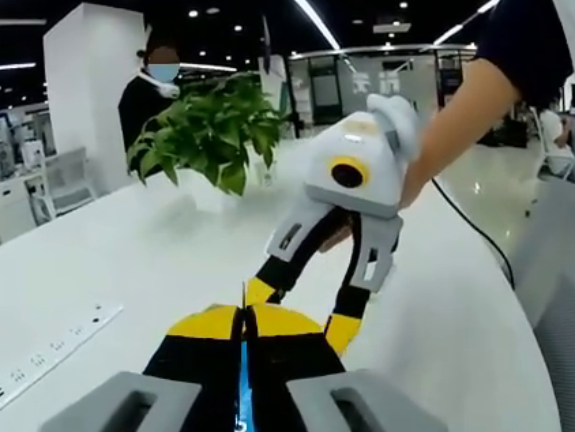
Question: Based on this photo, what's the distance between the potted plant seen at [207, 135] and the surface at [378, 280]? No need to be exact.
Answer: 512 mm

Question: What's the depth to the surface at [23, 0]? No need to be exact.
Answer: 1428 mm

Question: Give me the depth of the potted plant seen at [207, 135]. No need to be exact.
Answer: 591 mm

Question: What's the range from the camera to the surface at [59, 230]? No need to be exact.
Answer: 649 mm

